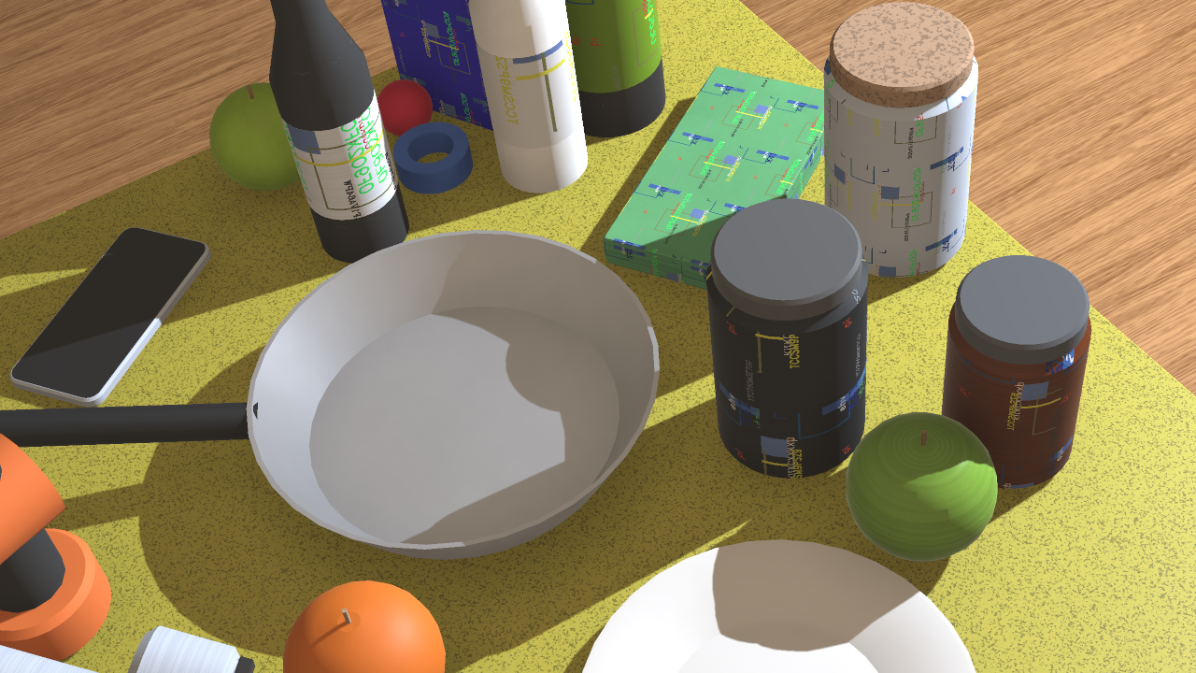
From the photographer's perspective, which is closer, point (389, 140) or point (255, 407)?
point (255, 407)

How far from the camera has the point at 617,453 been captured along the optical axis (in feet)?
3.060

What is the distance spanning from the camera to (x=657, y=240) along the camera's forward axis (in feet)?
3.436

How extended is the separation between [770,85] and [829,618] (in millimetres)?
415

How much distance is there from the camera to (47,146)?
2.167 m

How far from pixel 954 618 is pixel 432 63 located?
0.532 metres

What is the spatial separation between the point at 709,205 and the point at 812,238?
0.210 metres

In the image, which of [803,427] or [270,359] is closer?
[803,427]

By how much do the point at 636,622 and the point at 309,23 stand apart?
1.292 feet

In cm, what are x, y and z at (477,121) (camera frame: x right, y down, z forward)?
(-8.4, -15.1, 117.1)

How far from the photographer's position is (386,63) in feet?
7.247

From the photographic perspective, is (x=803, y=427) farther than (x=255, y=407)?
No

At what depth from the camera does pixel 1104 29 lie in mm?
2100

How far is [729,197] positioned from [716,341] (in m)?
0.201

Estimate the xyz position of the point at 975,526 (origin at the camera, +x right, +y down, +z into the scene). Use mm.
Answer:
(195, 98, 857)

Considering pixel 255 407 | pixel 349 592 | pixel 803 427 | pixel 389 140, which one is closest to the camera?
pixel 349 592

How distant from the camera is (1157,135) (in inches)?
77.26

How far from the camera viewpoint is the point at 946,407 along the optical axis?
0.909m

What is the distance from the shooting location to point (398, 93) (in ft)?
3.763

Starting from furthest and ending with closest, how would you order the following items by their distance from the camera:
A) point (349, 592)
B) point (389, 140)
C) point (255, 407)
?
1. point (389, 140)
2. point (255, 407)
3. point (349, 592)

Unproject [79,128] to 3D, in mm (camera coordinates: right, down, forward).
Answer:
(-680, -273, 2184)

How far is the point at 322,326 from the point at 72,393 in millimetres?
163

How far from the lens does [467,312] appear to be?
3.440 feet
